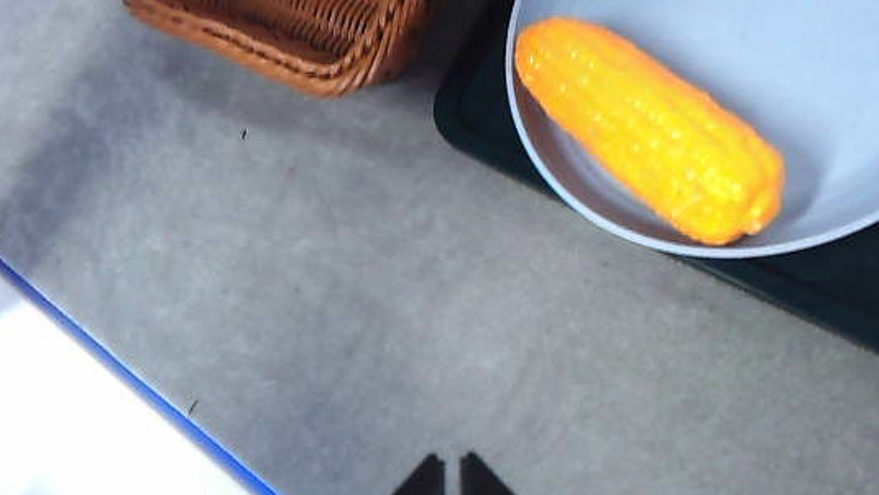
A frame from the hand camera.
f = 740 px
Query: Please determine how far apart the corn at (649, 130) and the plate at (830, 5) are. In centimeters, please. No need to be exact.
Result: 10 cm
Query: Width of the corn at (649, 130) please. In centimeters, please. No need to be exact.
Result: 5 cm
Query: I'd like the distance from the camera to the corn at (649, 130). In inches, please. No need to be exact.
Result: 11 in
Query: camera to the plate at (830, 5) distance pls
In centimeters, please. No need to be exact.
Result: 31 cm
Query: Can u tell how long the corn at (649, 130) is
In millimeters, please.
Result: 134 mm
